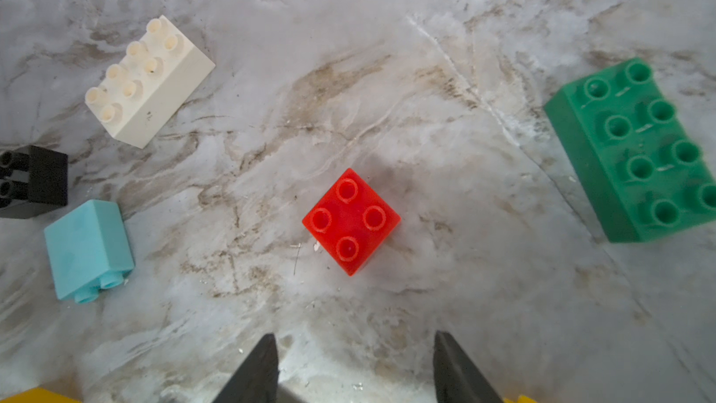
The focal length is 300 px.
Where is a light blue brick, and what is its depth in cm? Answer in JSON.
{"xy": [92, 262], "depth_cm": 15.0}
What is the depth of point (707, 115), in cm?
12.9
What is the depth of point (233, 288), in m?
0.151
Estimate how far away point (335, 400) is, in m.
0.133
